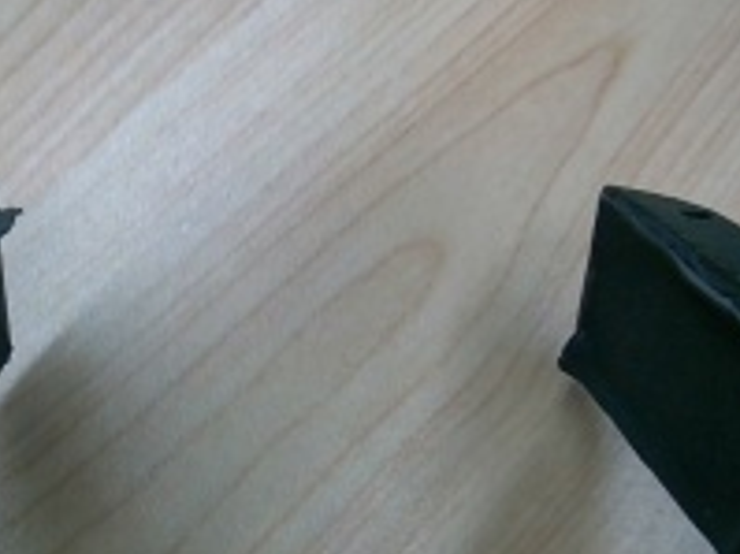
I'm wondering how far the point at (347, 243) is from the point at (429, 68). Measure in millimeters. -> 34 millimeters.
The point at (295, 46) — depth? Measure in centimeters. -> 12.9 centimeters.
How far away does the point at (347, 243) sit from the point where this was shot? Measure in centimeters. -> 11.7 centimeters.
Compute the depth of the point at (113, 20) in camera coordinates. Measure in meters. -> 0.127 meters.
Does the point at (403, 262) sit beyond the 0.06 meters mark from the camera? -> Yes.
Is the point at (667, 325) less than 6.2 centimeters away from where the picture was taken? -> No.
